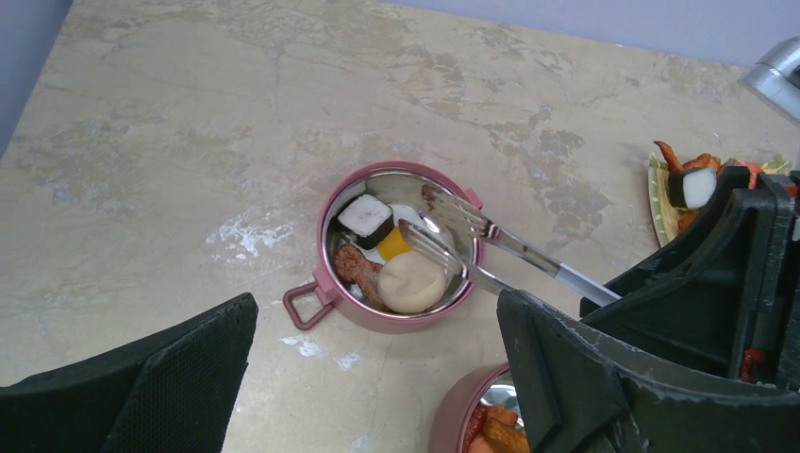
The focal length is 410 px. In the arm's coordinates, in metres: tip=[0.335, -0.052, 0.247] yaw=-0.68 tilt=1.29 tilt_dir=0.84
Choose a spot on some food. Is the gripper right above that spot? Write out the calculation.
Food: at (412, 280)
Where the gripper would land: (350, 368)
Offset right in the image ≈ 0.044 m
Offset up in the image ≈ 0.062 m
Image right, in the arm's axes = (cos(yaw), sin(yaw)) = (cos(-0.68), sin(-0.68)) = (0.778, -0.629)
Image up, in the arm's axes = (-sin(yaw), cos(yaw)) = (0.629, 0.778)
Move = offset right · image right + offset up · image up = 0.044 · (0.778, -0.629) + 0.062 · (0.629, 0.778) = (0.073, 0.021) m
New position = tip + move = (0.335, -0.052) + (0.073, 0.021) = (0.408, -0.031) m
Length of the move = √(0.073² + 0.021²) = 0.076 m
Lined up (within 0.02 m)? 0.076 ≥ 0.02, so no
